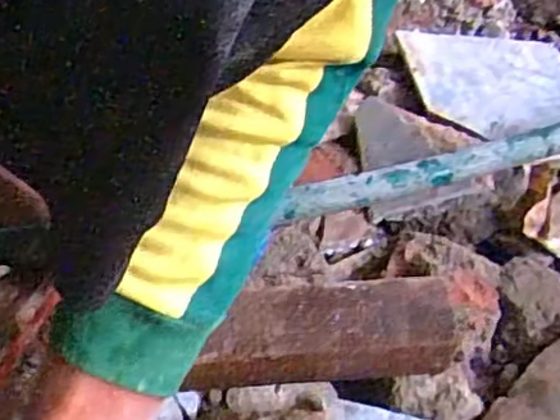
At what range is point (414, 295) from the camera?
1.409ft

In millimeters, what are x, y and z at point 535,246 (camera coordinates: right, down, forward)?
(160, 23, 498)

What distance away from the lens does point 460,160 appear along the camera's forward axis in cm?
46.6

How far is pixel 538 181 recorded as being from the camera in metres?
0.510

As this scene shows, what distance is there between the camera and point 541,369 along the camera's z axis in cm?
44.2

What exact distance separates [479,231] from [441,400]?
12.4 cm

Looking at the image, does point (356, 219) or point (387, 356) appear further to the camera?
point (356, 219)

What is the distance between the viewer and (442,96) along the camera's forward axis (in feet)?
1.935

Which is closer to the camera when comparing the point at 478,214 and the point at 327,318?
the point at 327,318

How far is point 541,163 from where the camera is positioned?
49.9 cm

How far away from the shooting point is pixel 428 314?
0.425m

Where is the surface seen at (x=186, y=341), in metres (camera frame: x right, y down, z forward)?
(-0.041, 0.057, 0.345)

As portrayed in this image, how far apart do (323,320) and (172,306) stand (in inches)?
4.40

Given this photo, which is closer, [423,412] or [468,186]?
[423,412]

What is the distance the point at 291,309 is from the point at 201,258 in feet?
0.357

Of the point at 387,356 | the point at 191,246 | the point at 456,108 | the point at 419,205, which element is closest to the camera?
the point at 191,246

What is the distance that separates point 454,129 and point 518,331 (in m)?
0.140

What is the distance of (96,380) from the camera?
1.086ft

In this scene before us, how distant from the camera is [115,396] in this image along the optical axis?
1.105 ft

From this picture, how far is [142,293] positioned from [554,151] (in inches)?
11.78

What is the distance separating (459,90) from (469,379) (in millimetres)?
238

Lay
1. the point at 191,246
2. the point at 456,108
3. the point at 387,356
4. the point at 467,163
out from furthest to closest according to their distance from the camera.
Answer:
the point at 456,108 > the point at 467,163 > the point at 387,356 > the point at 191,246

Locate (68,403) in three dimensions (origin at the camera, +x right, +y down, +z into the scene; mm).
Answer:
(-88, 81, 328)
